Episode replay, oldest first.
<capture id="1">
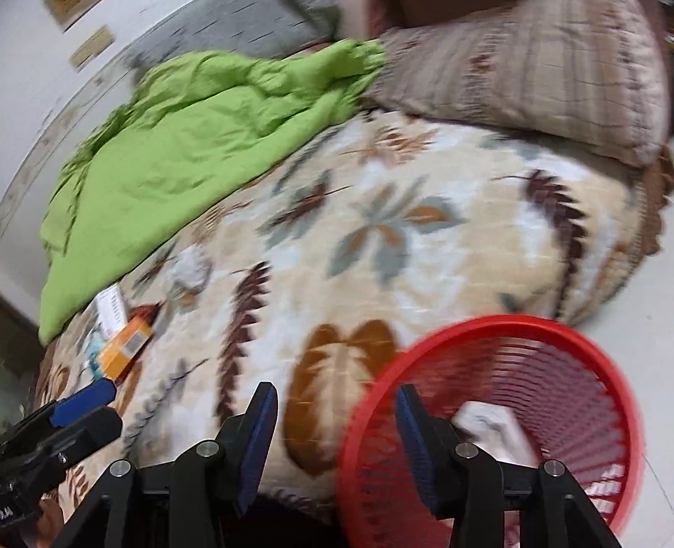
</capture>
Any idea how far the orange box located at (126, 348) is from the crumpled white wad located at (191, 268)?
15.8cm
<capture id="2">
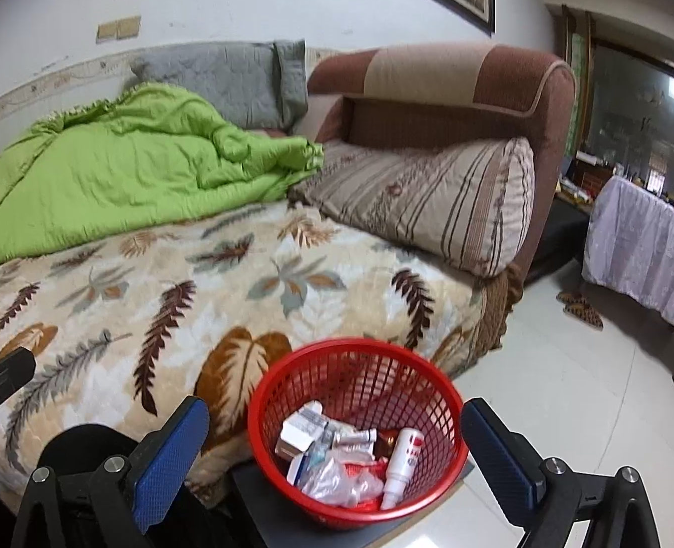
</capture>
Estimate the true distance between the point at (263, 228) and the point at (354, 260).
22.9cm
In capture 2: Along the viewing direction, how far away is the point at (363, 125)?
98.2cm
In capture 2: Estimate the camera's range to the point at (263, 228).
64.4cm
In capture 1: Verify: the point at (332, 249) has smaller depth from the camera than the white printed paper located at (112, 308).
yes
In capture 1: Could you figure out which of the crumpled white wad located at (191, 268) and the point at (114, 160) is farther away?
the point at (114, 160)
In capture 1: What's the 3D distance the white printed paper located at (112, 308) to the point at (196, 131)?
49.3cm
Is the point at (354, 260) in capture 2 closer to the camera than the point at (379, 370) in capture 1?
no
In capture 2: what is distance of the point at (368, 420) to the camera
37.9cm
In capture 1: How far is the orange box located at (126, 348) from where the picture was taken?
36.5cm
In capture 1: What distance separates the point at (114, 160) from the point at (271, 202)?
59.4cm
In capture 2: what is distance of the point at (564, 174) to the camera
204.5cm
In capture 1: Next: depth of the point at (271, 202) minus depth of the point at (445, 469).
43.9cm
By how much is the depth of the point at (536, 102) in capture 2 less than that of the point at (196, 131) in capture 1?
21.1cm
